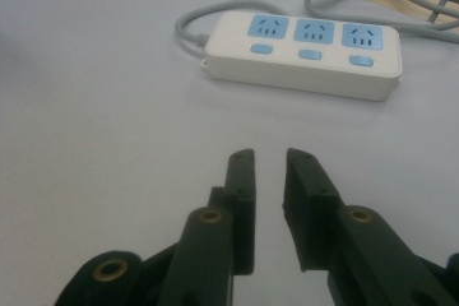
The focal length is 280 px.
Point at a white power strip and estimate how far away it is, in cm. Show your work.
Position in the image: (333, 58)
Endpoints: (208, 42), (400, 66)
Size in pixels = √((400 - 208)² + (66 - 42)²) = 193 px
Actual size ≈ 16.3 cm
Depth = focal length × actual size / size in pixels = 280 × 16.3 / 193 = 23.6 cm
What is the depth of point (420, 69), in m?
0.26
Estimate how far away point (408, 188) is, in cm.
19.5
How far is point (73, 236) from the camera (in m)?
0.19
